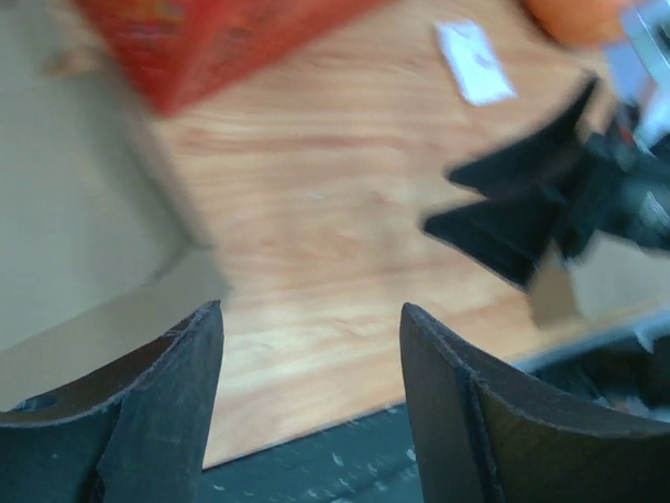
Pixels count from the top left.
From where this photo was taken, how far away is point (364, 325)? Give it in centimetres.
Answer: Looks like 46.2 centimetres.
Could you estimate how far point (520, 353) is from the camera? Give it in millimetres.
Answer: I'd say 553 millimetres.
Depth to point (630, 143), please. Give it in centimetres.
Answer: Close to 25.1 centimetres.
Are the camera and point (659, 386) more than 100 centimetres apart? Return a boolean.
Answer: False
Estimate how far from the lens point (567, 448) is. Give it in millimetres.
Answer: It's 52 millimetres away.
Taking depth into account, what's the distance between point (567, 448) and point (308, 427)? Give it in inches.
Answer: Best guess: 15.3 inches.
